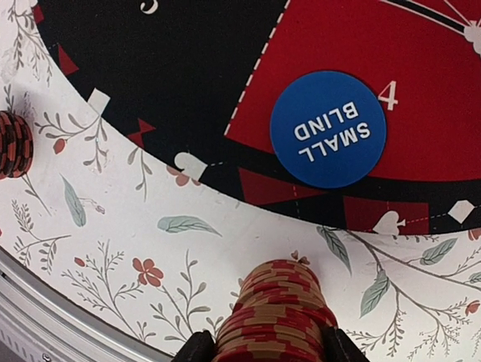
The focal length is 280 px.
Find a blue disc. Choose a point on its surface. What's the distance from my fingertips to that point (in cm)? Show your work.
Where the fingertips would meet: at (267, 344), depth ≈ 9.3 cm
Blue disc: at (327, 127), depth ≈ 11.1 cm
Ahead = object depth - fingertip depth = 11.1 - 9.3 = 1.8 cm
Right of the fingertips ≈ 2.4 cm
Down from the fingertips ≈ -8.1 cm
Total distance = √(ahead² + right² + down²) = √(1.8² + 2.4² + (-8.1)²) = 8.6 cm
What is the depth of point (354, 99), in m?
0.11
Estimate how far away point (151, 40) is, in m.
0.11
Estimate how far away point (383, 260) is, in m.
0.13
